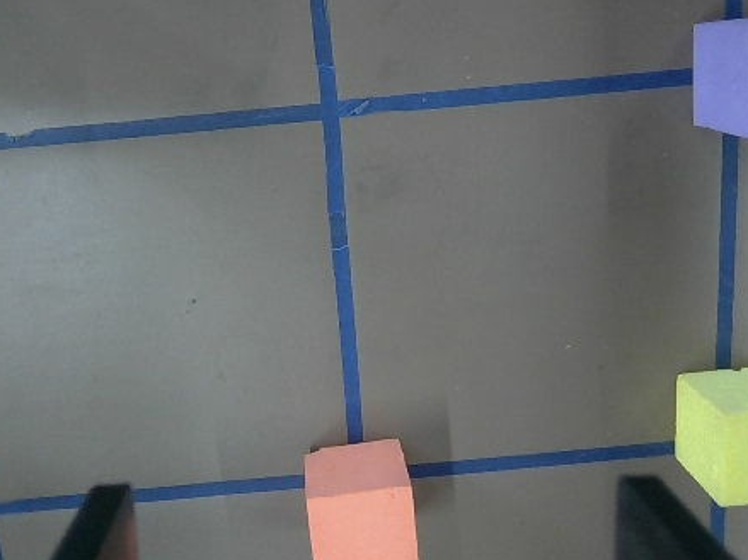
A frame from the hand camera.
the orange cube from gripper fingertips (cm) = 30.7
